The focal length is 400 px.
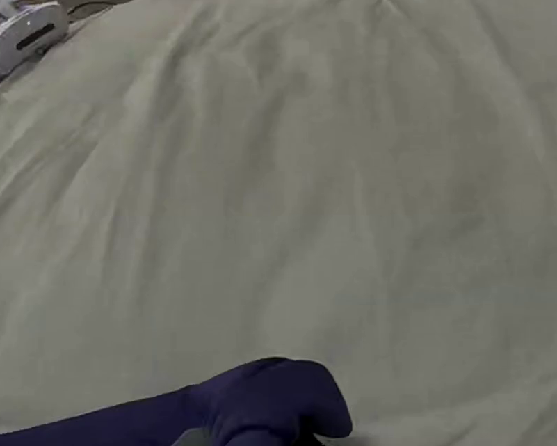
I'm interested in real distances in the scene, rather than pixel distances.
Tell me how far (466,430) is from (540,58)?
266 millimetres

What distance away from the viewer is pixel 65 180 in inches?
8.81

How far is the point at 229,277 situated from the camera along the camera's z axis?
5.92 inches

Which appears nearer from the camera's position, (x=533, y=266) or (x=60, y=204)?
(x=533, y=266)

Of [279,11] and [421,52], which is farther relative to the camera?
[279,11]

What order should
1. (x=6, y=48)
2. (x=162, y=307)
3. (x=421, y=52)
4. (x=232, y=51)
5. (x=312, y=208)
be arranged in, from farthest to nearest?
1. (x=6, y=48)
2. (x=232, y=51)
3. (x=421, y=52)
4. (x=312, y=208)
5. (x=162, y=307)

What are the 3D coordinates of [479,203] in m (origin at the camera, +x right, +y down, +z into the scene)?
(0.084, -0.010, 0.154)

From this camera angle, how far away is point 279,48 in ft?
0.969

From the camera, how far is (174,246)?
166 millimetres

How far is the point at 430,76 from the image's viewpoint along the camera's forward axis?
0.755 feet

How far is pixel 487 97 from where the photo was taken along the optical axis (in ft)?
0.680

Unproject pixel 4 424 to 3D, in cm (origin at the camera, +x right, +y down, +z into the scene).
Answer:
(-10.9, 7.9, 11.8)

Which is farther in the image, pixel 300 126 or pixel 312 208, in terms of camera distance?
pixel 300 126

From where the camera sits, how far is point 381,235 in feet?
0.498

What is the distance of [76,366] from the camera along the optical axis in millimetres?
133

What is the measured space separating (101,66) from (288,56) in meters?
0.211

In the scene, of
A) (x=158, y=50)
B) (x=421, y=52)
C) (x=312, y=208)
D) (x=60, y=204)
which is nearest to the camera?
(x=312, y=208)

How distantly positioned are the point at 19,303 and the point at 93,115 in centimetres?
17.1

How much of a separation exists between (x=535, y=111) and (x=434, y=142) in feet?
0.242

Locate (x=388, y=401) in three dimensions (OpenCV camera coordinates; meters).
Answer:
(0.034, 0.053, 0.108)

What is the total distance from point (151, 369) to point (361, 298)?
0.257 ft

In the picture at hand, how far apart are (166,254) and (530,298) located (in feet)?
0.474

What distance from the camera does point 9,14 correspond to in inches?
19.02
